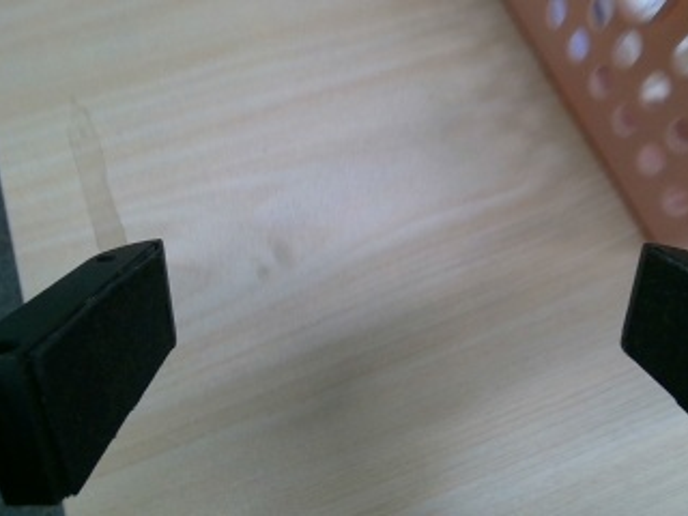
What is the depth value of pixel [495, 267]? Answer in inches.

6.2 in

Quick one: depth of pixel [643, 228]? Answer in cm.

15.9 cm

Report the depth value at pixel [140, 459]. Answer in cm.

14.4 cm

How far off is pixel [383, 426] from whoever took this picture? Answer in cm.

14.5 cm

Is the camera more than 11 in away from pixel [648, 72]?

no

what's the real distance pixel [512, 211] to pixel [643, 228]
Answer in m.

0.047 m

